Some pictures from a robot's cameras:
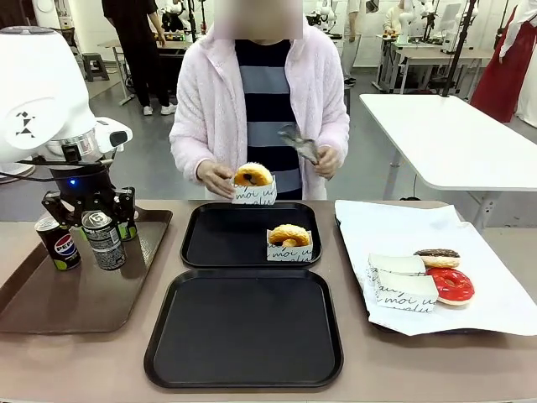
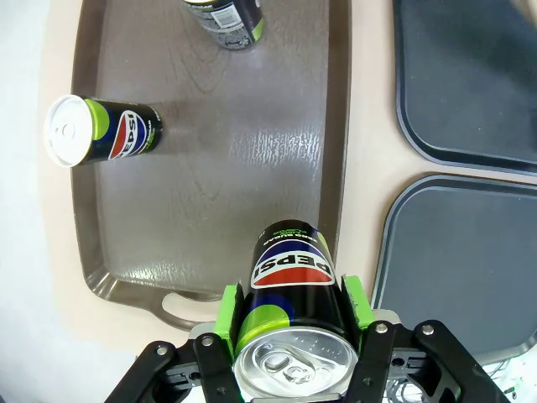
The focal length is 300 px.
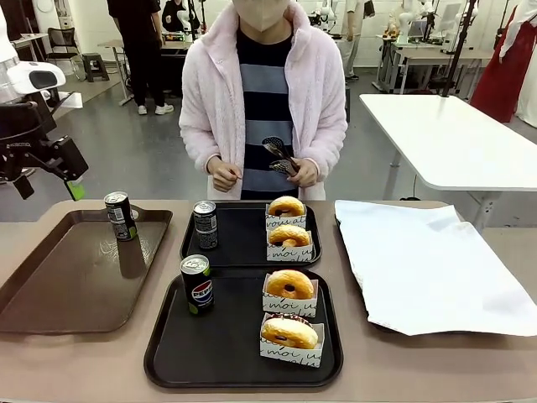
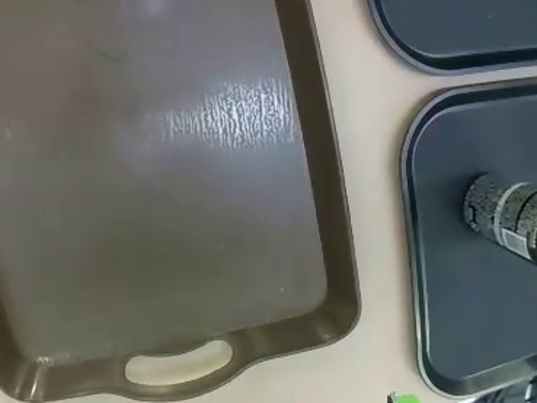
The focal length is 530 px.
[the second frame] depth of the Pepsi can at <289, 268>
5.7 inches
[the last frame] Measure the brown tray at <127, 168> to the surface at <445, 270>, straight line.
10.4 inches
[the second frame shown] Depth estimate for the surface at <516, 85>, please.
9.7 inches
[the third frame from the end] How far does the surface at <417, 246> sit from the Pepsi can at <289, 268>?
8.6 inches
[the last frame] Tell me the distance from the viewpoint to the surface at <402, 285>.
16.3 inches
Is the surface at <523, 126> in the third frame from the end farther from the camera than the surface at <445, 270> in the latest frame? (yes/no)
no
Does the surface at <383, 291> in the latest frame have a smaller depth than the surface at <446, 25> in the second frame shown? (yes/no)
no
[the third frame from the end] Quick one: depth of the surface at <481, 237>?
11.5 inches
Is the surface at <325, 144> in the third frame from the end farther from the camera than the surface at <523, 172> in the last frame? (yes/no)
no
